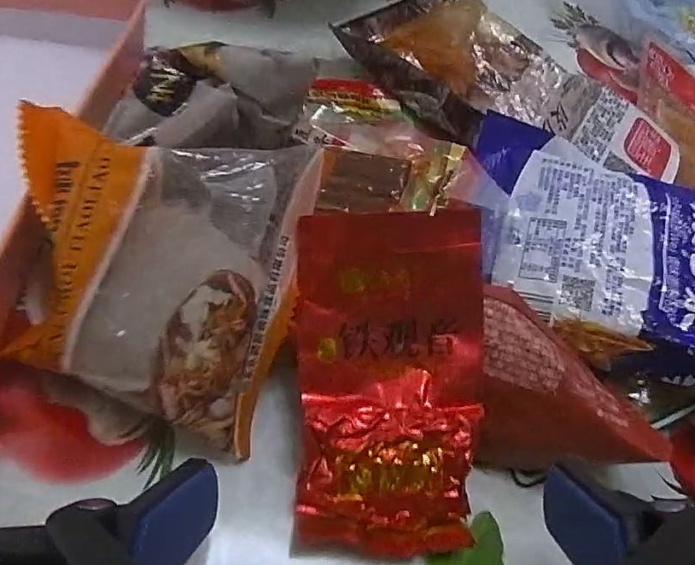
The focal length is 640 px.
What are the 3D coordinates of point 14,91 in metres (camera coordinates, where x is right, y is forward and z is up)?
(-0.150, 0.252, 0.087)

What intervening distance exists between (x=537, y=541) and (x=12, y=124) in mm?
263

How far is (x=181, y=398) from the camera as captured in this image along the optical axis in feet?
0.56

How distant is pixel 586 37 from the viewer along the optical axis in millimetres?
397

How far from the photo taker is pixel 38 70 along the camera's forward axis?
0.26 m

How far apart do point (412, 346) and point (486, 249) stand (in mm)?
67

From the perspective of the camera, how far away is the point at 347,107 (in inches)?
11.36

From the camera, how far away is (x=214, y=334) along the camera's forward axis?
179 millimetres

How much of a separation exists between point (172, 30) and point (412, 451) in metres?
0.24

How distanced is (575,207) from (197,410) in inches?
6.45

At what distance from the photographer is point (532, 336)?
193 mm

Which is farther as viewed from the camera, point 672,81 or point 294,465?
point 672,81

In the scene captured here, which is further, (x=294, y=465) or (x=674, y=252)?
(x=674, y=252)

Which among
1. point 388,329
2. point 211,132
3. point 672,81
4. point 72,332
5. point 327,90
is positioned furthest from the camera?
point 672,81

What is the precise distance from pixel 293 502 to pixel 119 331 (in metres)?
0.07

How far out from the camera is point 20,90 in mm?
253

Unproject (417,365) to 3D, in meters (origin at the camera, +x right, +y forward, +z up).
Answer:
(0.021, 0.188, -0.025)

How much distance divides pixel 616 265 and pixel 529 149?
0.06 metres

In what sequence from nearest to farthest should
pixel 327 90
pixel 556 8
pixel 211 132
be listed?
pixel 211 132
pixel 327 90
pixel 556 8

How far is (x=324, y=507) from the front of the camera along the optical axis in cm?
17.6

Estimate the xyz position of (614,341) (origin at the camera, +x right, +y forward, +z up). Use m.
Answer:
(0.098, 0.220, -0.021)

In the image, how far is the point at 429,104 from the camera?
0.29 meters

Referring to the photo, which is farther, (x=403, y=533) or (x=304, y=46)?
(x=304, y=46)
